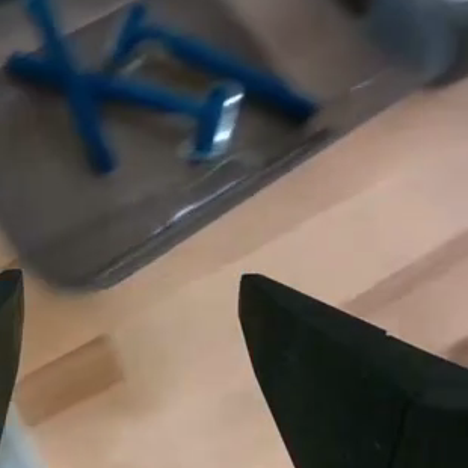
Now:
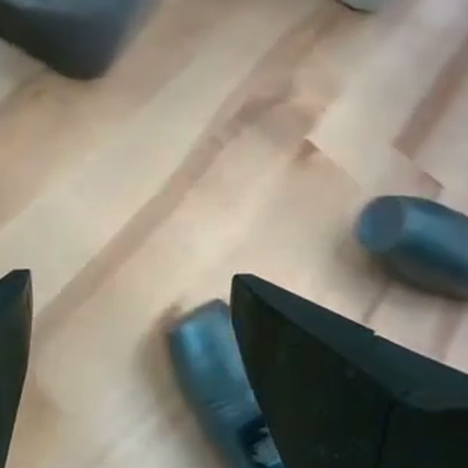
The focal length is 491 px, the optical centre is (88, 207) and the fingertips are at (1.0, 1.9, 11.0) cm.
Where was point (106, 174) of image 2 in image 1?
[430, 189]
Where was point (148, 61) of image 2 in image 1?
out of view
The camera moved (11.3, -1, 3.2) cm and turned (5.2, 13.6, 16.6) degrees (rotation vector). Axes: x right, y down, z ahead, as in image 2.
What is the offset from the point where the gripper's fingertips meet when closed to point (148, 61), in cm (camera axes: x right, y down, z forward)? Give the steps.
Same point in image 1: out of view, so can't triangulate
Depth by eye ~ 30.7 cm
Right of the camera = (x - centre x) * depth / focal length = (148 - 88) * 30.7 / 491 = 3.8 cm
Down from the camera = (y - centre y) * depth / focal length = (61 - 207) * 30.7 / 491 = -9.1 cm
Offset = (right, down, depth) - fingertips = (3.8, -9.1, 30.7) - (1.0, 1.9, 11.0) = (2.8, -11.0, 19.7) cm
Between the fingers? no
